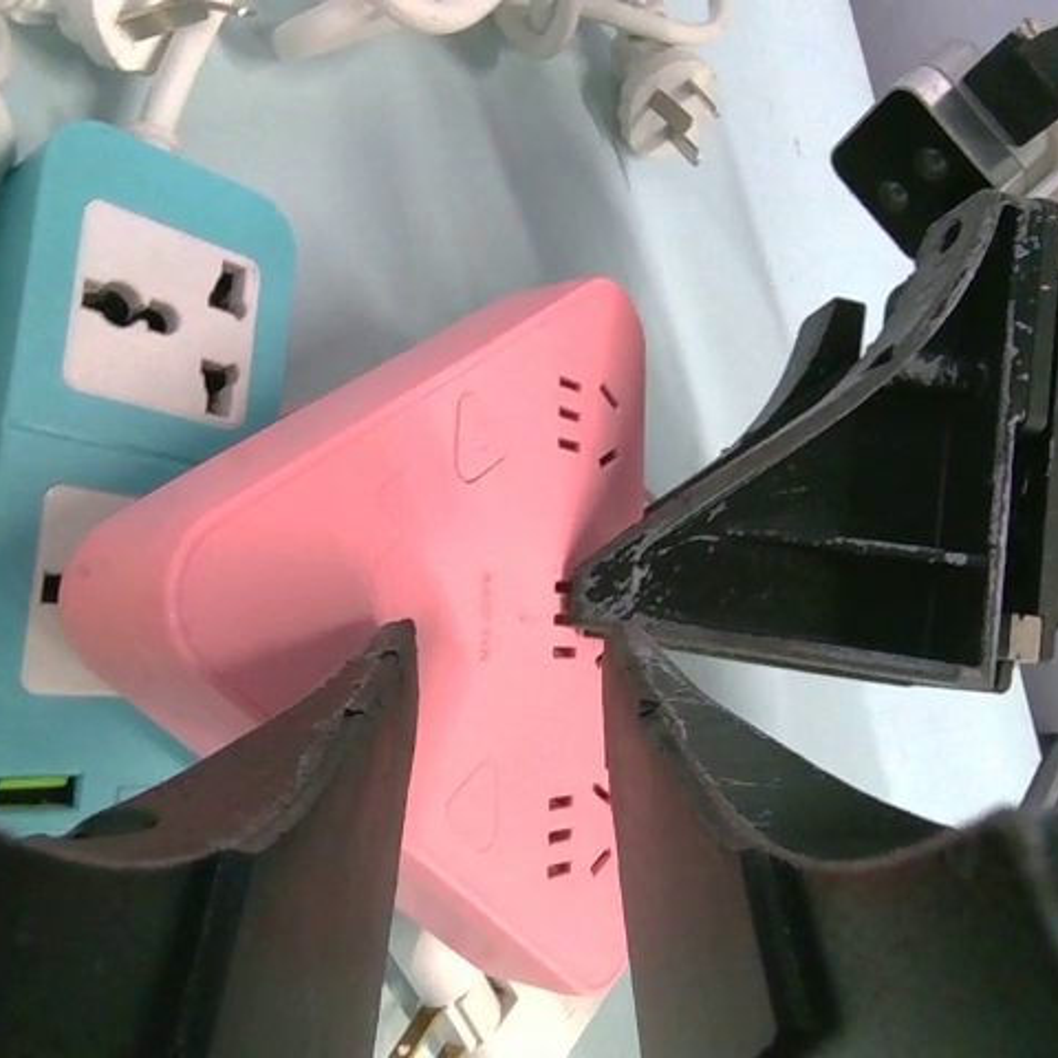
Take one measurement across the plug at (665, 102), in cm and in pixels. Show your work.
Actual size ≈ 3.4 cm
Endpoints: (620, 95), (720, 111)
Size in pixels = √((720 - 620)² + (111 - 95)²) = 101 px
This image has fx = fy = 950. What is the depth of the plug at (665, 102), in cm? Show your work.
Distance = focal length × actual size / size in pixels = 950 × 3.4 / 101 = 32.0 cm
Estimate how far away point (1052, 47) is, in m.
0.223
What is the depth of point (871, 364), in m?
0.195
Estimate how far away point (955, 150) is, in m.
0.236
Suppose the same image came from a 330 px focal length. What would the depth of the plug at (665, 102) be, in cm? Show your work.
Distance = focal length × actual size / size in pixels = 330 × 3.4 / 101 = 11.1 cm
